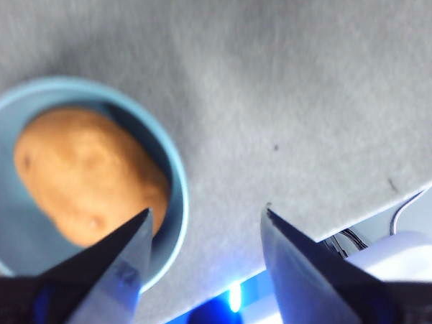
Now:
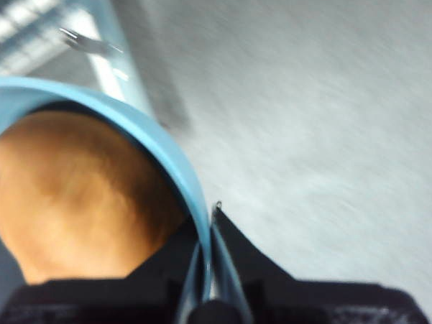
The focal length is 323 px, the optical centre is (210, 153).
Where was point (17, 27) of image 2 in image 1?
out of view
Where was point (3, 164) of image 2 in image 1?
moved
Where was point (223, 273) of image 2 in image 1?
on the gripper
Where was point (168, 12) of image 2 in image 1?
out of view
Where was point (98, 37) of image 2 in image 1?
out of view
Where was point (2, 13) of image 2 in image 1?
out of view
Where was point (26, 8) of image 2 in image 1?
out of view
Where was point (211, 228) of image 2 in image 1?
on the gripper
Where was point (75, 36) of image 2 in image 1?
out of view
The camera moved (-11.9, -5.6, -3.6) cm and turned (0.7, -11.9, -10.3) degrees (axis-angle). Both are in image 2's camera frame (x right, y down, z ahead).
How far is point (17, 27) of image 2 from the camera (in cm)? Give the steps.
Same point in image 1: out of view, so can't triangulate
Estimated depth ≈ 28.6 cm
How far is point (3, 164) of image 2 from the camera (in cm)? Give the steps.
Same point in image 1: it moved, so can't triangulate
Estimated depth ≈ 10.9 cm
